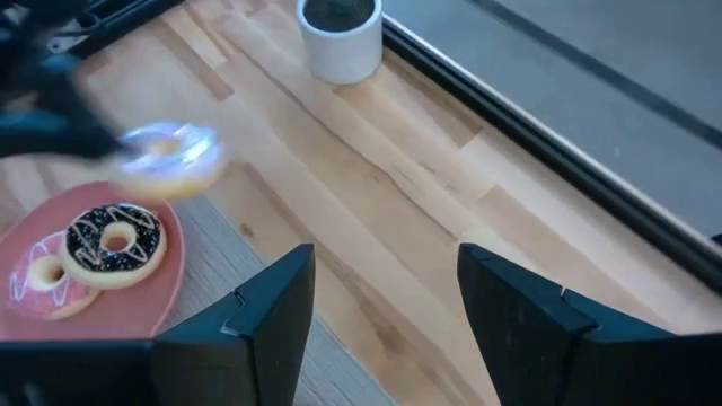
**Do you think the spot at pixel [396, 319] or the spot at pixel [677, 82] is closer to the camera?**
the spot at pixel [396, 319]

**please estimate depth for the spot at pixel [86, 89]**
approximately 473 mm

**Please tell me whether the spot at pixel [341, 58] or the spot at pixel [621, 283] is farther from the camera.**
the spot at pixel [341, 58]

**Estimate the distance between the camera and the spot at pixel [465, 223].**
approximately 367 mm

**distance camera the spot at pixel [86, 280]**
approximately 313 mm

**What is the true 3D distance from the spot at pixel [396, 319] to the spot at pixel [677, 82]?**
approximately 1815 mm

